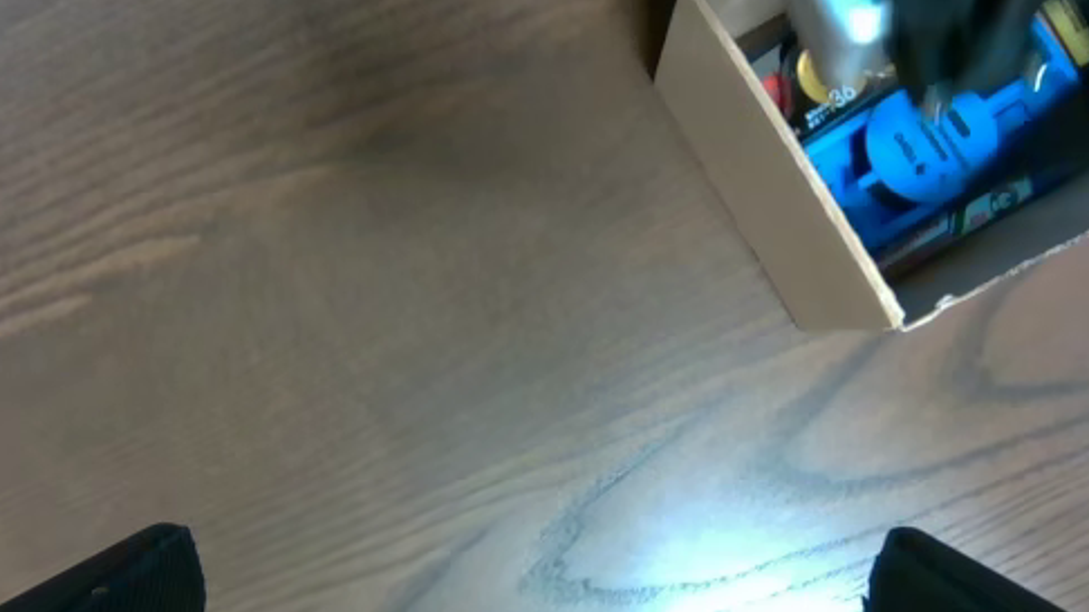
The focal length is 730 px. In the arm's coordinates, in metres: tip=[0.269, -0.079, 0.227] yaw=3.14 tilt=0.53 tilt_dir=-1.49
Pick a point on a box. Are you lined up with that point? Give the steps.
Box: at (872, 306)
Where the gripper would land: (550, 424)
Offset right in the picture: about 0.103 m
Offset up in the picture: about 0.046 m
Picture right, in the arm's axes = (cos(yaw), sin(yaw)) = (cos(3.14), sin(3.14)) = (-1.000, 0.002)
Picture up, in the arm's axes = (-sin(yaw), cos(yaw)) = (-0.002, -1.000)
Move = offset right * picture right + offset up * picture up = 0.103 * (-1.000, 0.002) + 0.046 * (-0.002, -1.000) = (-0.103, -0.046) m
New position = tip + move = (0.269, -0.079) + (-0.103, -0.046) = (0.166, -0.125) m
Length of the move = sqrt((-0.103)^2 + (-0.046)^2) = 0.113 m
Lined up (within 0.02 m)? 0.113 >= 0.02, so no
